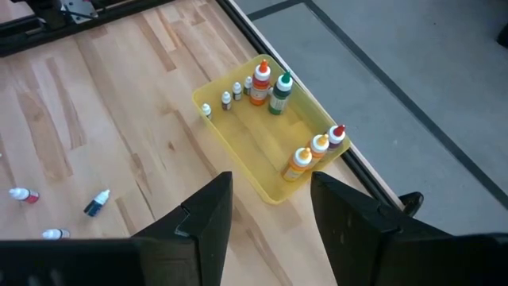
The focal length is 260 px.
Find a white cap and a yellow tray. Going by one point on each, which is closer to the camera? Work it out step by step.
White cap: pixel (18, 193), depth ≈ 40.2 cm
Yellow tray: pixel (262, 136), depth ≈ 52.4 cm
Depths: 40.2 < 52.4
Answer: white cap
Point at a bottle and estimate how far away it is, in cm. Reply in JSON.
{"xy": [281, 92], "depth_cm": 47.8}
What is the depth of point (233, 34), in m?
0.633
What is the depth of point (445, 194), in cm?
143.1
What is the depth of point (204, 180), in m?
0.476
